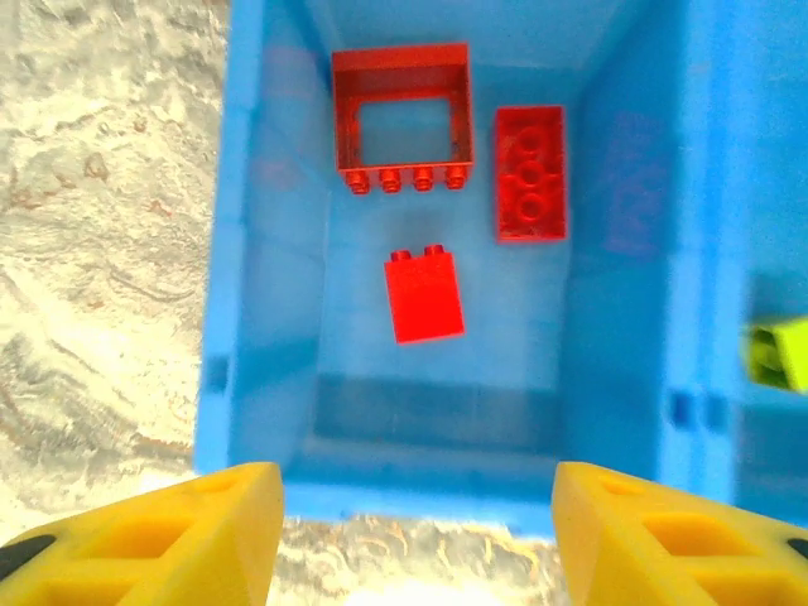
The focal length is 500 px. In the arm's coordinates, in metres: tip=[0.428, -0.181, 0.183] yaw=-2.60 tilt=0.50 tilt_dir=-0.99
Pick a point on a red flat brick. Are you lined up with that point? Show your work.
Red flat brick: pixel (529, 171)
Going straight down, the gripper lands at: (424, 388)
Error right in the image ≈ 0.051 m
Error up in the image ≈ 0.106 m
Image right, in the arm's axes = (cos(yaw), sin(yaw)) = (cos(-2.60), sin(-2.60)) = (-0.857, -0.516)
Image up, in the arm's axes = (-sin(yaw), cos(yaw)) = (0.516, -0.857)
Move = error right × image right + error up × image up = 0.051 × (-0.857, -0.516) + 0.106 × (0.516, -0.857) = (0.011, -0.117) m
New position = tip + move = (0.428, -0.181) + (0.011, -0.117) = (0.439, -0.298) m
Length of the move = √(0.011² + (-0.117)²) = 0.118 m
Lined up (within 0.02 m)? 0.118 ≥ 0.02, so no
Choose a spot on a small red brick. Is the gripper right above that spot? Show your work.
Small red brick: pixel (426, 294)
Going straight down, the gripper lands at: (424, 388)
Error right in the image ≈ 0.001 m
Error up in the image ≈ 0.046 m
Image right, in the arm's axes = (cos(yaw), sin(yaw)) = (cos(-2.60), sin(-2.60)) = (-0.857, -0.516)
Image up, in the arm's axes = (-sin(yaw), cos(yaw)) = (0.516, -0.857)
Move = error right × image right + error up × image up = 0.001 × (-0.857, -0.516) + 0.046 × (0.516, -0.857) = (0.023, -0.040) m
New position = tip + move = (0.428, -0.181) + (0.023, -0.040) = (0.451, -0.221) m
Length of the move = √(0.023² + (-0.040)²) = 0.046 m
Lined up (within 0.02 m)? 0.046 ≥ 0.02, so no
